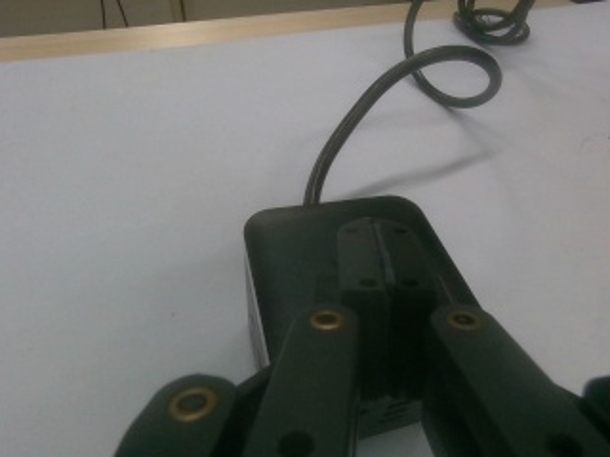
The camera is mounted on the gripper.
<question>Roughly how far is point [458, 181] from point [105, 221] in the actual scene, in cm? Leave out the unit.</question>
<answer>19.2</answer>
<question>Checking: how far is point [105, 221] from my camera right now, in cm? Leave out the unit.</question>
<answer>20.5</answer>
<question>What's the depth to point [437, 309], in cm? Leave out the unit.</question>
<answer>7.6</answer>
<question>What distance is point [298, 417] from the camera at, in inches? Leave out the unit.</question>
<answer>2.1</answer>
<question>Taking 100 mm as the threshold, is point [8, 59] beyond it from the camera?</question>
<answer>yep</answer>
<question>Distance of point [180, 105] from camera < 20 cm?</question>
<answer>nope</answer>
